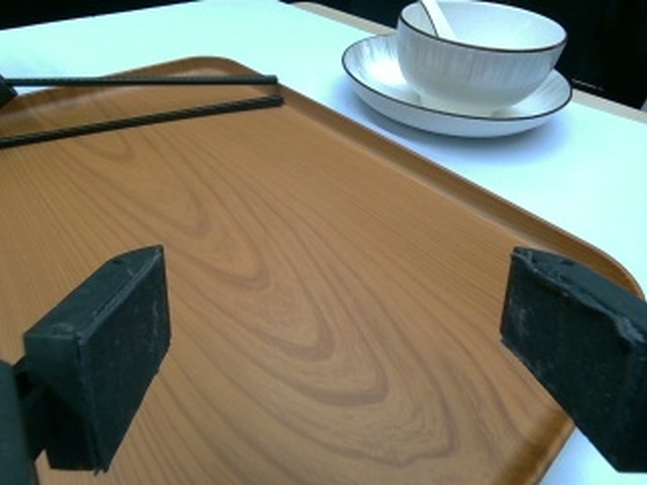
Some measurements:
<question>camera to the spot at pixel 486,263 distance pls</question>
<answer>23.0 cm.</answer>
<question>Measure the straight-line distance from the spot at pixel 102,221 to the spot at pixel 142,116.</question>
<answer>I'd say 12.5 cm.</answer>
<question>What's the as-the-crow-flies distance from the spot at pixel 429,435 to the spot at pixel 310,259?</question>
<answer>Around 9.7 cm, point to point.</answer>
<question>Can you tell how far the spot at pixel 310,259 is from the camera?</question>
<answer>22.0 cm or so.</answer>
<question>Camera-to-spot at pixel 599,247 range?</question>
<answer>Looks like 25.4 cm.</answer>
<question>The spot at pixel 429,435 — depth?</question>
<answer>I'd say 15.8 cm.</answer>
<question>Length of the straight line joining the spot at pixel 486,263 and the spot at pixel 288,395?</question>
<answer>Roughly 12.5 cm.</answer>
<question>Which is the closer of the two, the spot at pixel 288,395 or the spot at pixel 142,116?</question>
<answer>The spot at pixel 288,395, I think.</answer>
